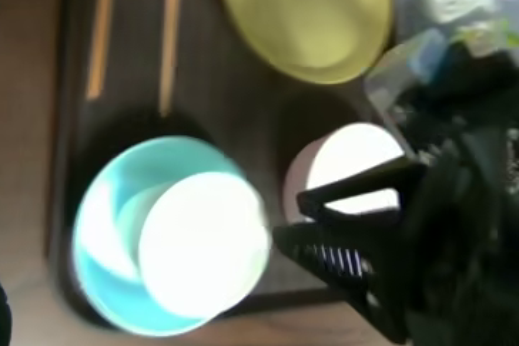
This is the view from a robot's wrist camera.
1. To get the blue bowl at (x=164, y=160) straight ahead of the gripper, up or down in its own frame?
down
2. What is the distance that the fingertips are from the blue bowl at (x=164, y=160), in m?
0.197 m
